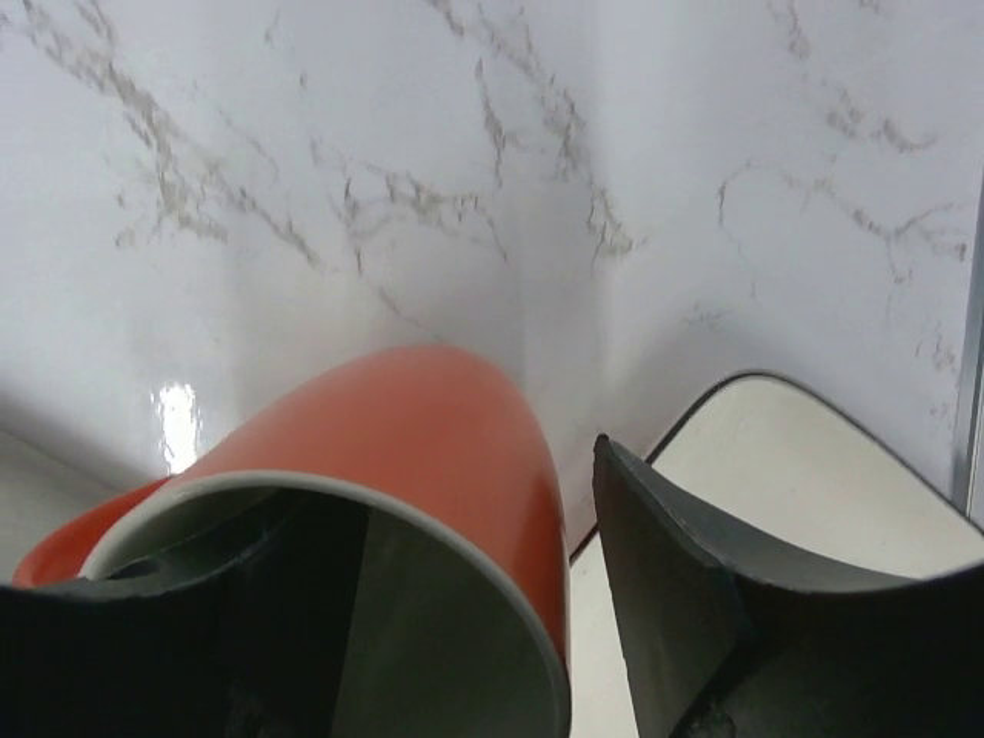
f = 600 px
<question>What is the distance that the fingertips are from the white rounded-corner plate at (x=784, y=462)?
A) 364 millimeters
B) 212 millimeters
C) 123 millimeters
D) 71 millimeters</question>
<answer>C)</answer>
